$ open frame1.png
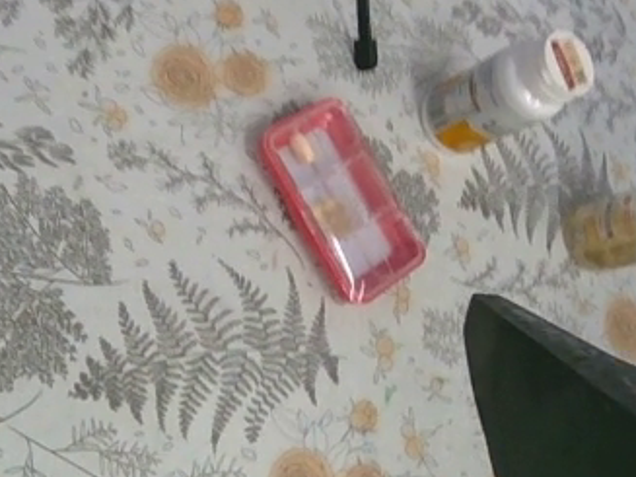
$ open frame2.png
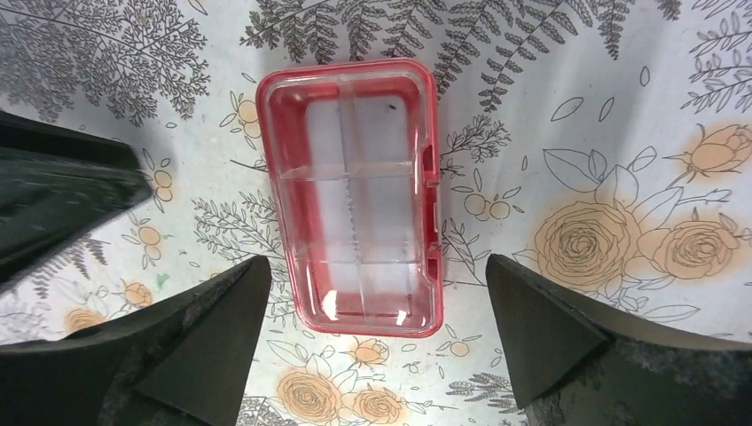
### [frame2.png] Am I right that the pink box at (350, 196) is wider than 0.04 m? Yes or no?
Yes

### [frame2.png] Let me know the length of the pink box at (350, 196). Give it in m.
0.119 m

